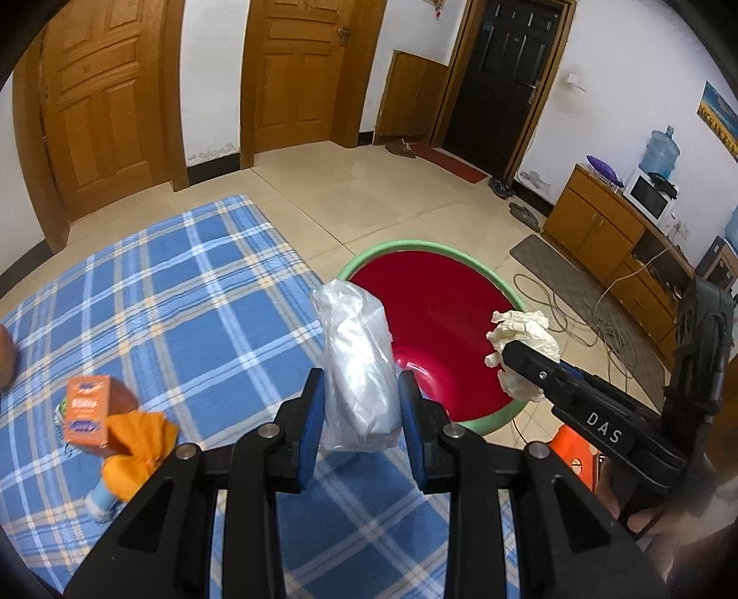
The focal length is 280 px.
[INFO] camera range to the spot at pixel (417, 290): 40 cm
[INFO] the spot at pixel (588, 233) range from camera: 133 cm
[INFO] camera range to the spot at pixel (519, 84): 160 cm
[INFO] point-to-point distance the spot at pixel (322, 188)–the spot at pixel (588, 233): 166 cm
